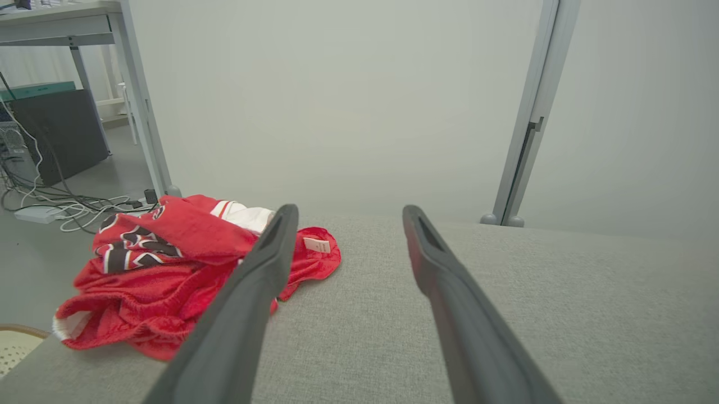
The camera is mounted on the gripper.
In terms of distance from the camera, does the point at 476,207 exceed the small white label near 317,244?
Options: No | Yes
Yes
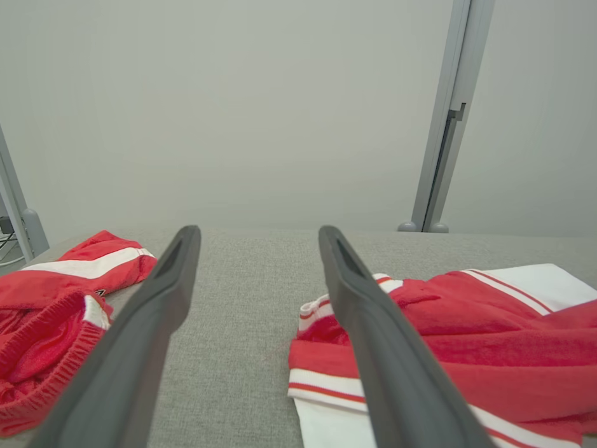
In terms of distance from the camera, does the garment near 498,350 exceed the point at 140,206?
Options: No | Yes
No
